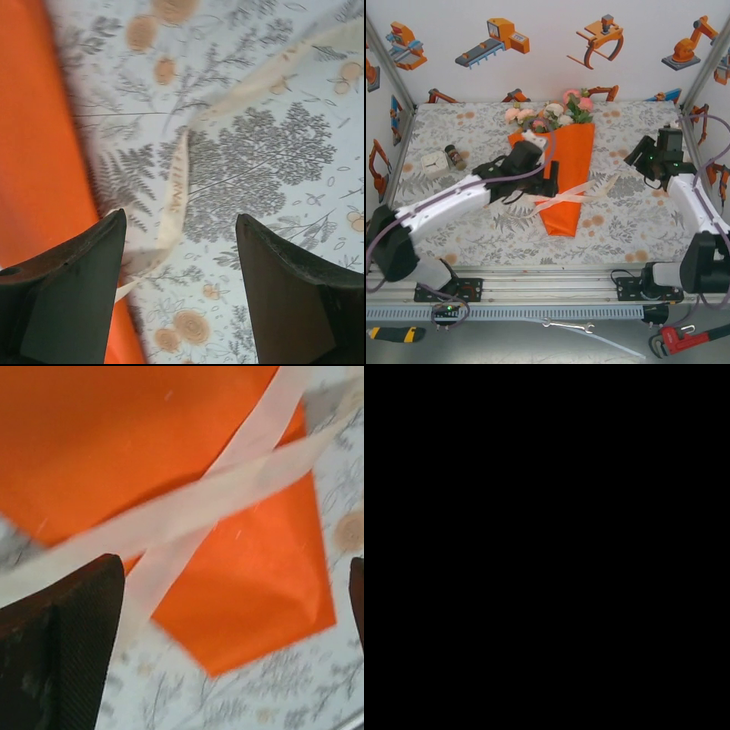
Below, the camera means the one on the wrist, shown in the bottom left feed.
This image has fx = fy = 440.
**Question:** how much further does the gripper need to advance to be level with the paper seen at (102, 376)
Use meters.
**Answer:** The paper seen at (102, 376) is 0.121 meters ahead.

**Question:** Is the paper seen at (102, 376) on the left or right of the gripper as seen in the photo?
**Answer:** Left.

